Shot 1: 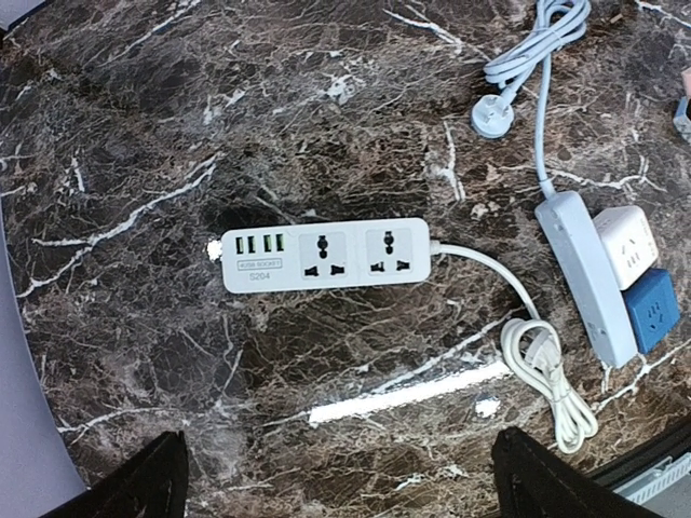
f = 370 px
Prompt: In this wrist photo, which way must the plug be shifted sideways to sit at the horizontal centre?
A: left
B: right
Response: A

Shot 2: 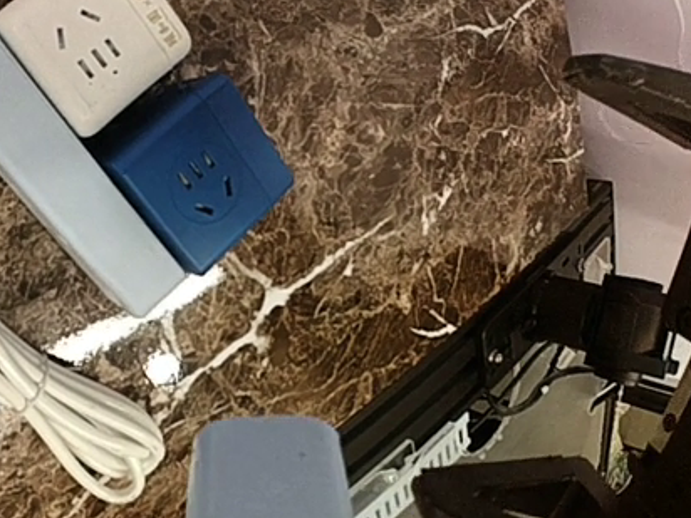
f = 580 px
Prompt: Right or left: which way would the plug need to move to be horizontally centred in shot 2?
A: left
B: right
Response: B

